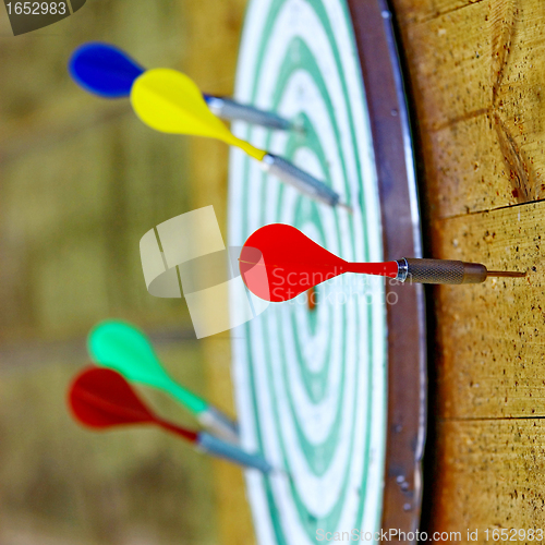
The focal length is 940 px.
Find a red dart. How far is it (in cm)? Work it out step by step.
Pixel: (125, 408)
Edge pixels: (71, 386), (274, 469)
Apparent size = sqrt((274 - 71)**2 + (469 - 386)**2) = 219 px
True size ~ 11.6 cm
Depth = focal length * true size / apparent size = 940 * 11.6 / 219 = 49.8 cm
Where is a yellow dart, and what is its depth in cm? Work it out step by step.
Pixel: (196, 119)
Edge pixels: (135, 82), (347, 206)
Apparent size = sqrt((347 - 135)**2 + (206 - 82)**2) = 246 px
True size ~ 11.5 cm
Depth = focal length * true size / apparent size = 940 * 11.5 / 246 = 43.9 cm
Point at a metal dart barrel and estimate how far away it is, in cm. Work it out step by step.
Pixel: (446, 271)
Edge pixels: (398, 269), (525, 274)
Apparent size = sqrt((525 - 398)**2 + (274 - 269)**2) = 127 px
True size ~ 4.9 cm
Depth = focal length * true size / apparent size = 940 * 4.9 / 127 = 36.3 cm
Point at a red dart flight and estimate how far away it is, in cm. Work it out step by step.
Pixel: (294, 264)
Edge pixels: (239, 259), (398, 268)
Apparent size = sqrt((398 - 239)**2 + (268 - 259)**2) = 159 px
True size ~ 6.2 cm
Depth = focal length * true size / apparent size = 940 * 6.2 / 159 = 36.7 cm
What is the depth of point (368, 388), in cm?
42.4
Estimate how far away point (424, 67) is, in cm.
44.4
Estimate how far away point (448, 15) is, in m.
0.43
